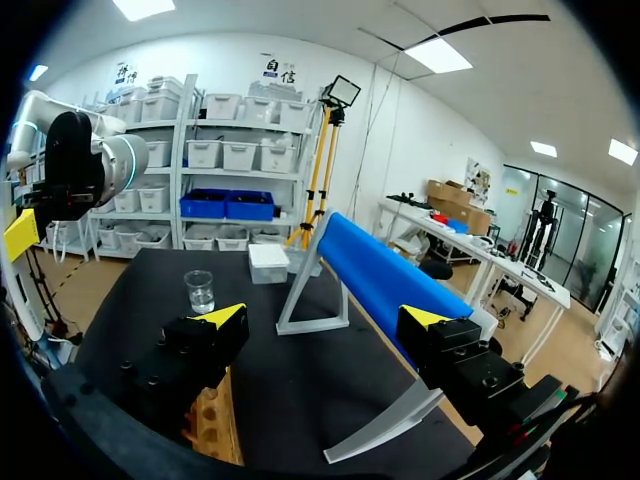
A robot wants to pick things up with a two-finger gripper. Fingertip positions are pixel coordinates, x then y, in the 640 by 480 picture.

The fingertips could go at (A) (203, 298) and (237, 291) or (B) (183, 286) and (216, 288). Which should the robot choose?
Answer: B

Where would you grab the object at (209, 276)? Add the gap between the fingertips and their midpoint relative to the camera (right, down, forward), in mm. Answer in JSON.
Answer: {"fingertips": [[182, 291], [217, 286]], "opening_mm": 87, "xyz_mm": [-277, 123, 400]}

